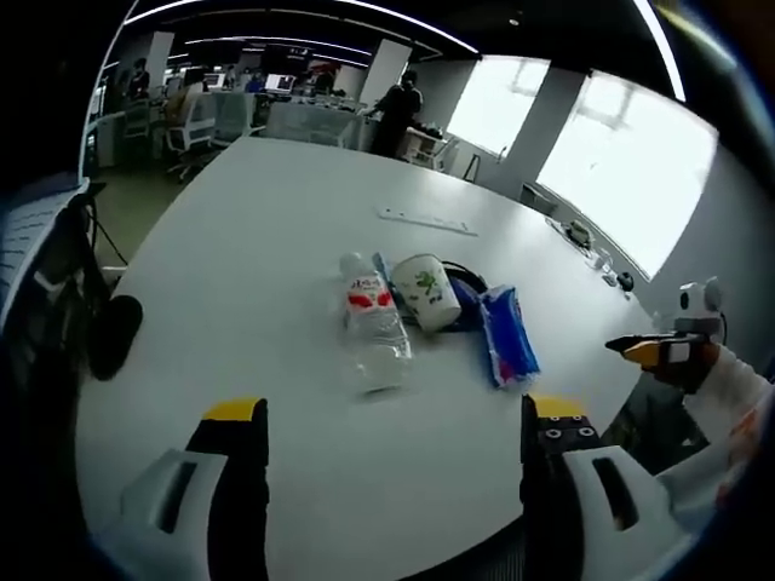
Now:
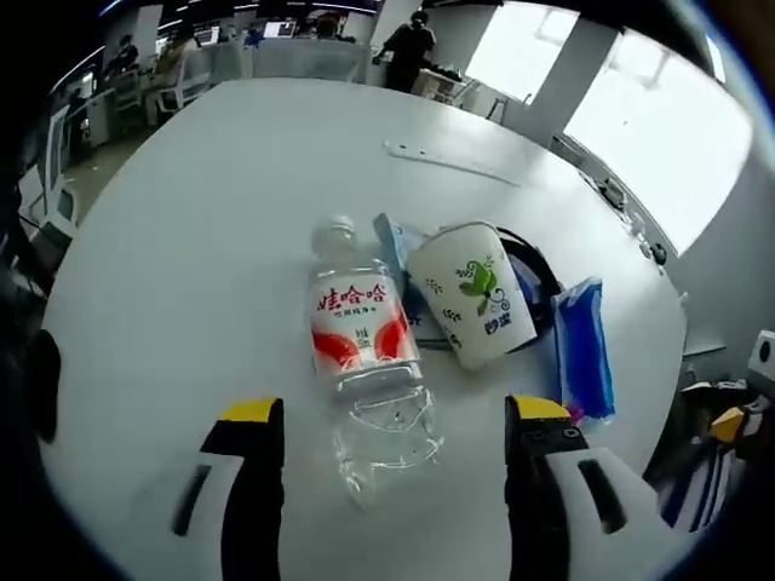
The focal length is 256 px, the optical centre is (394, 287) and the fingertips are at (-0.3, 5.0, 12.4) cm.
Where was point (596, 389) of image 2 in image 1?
[518, 353]
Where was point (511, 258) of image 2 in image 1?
[454, 277]
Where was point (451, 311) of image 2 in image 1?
[413, 295]
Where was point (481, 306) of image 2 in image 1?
[427, 291]
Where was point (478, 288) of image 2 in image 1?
[426, 283]
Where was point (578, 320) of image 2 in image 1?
[498, 309]
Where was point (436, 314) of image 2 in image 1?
[405, 300]
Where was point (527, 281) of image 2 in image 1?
[464, 290]
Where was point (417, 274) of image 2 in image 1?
[396, 281]
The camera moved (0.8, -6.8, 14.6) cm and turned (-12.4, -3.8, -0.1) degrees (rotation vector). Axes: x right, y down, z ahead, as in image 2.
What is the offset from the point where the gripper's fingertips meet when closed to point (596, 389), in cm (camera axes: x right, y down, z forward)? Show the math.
In image 1: (518, 353)
Lens distortion: too large to triangulate
Depth by eye ≈ 16.0 cm
Right of the camera ≈ 17.8 cm
Down from the camera ≈ 9.0 cm
Offset = (right, down, depth) - fingertips = (17.8, 9.0, 16.0) - (-0.3, 5.0, 12.4) = (18.1, 4.0, 3.6) cm
Between the fingers? no
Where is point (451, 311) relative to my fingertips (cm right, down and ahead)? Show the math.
In image 1: (413, 295)
Lens distortion: small
Without the rotation = (413, 295) rotated by (12.4, 3.8, 0.1) degrees = (431, 239)
Shift in y = 239 - 311 = -72 px
Pixels from centre = 239 - 287 = -48 px
Depth = (focal length × move down - pixels from centre × move ahead) / shift = (256 × (-6.8) - (-48) × 14.6) / (-72) = (-1740.8 - (-700.8)) / (-72) = -1040 / (-72) = 14.4 cm
Right of the camera = (x - centre x) × depth / focal length = (451 - 394) × 14.4 / 256 = 3.2 cm
Down from the camera = (y - centre y) × depth / focal length = (311 - 287) × 14.4 / 256 = 1.4 cm
Offset = (right, down, depth) - fingertips = (3.2, 1.4, 14.4) - (-0.3, 5.0, 12.4) = (3.5, -3.6, 2.0) cm
Between the fingers? no
